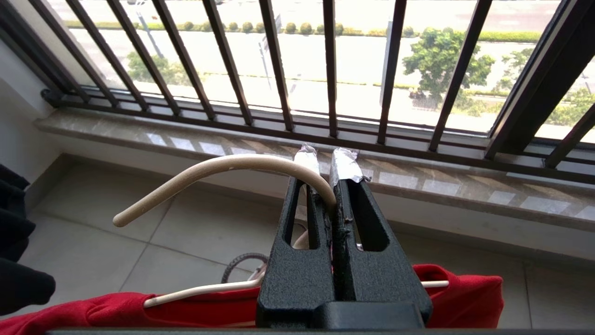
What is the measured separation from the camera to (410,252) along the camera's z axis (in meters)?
0.984

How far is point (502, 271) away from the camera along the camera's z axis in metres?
0.899

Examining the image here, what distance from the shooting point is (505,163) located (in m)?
0.715
